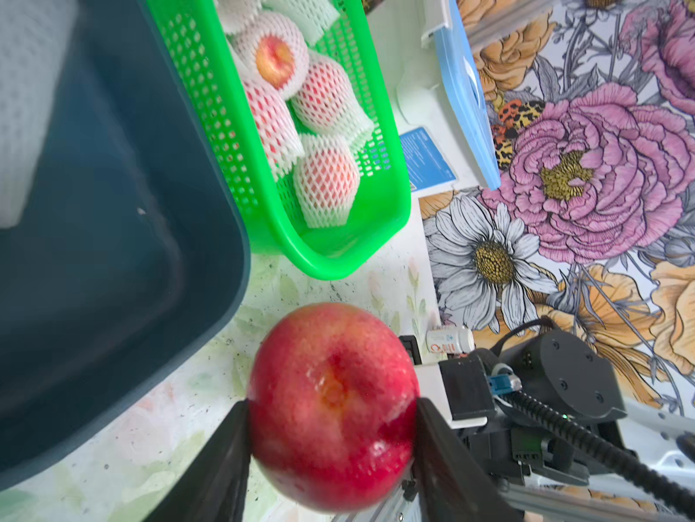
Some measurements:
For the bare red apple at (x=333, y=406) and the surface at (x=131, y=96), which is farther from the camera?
Probably the surface at (x=131, y=96).
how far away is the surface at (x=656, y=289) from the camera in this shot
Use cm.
Roughly 58.5 centimeters from the viewpoint.
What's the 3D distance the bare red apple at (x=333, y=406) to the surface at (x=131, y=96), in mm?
210 millimeters or so.
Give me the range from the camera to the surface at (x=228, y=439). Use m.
About 0.076 meters.
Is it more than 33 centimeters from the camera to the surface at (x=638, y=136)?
yes
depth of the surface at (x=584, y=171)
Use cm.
Maybe 63.2 centimeters.
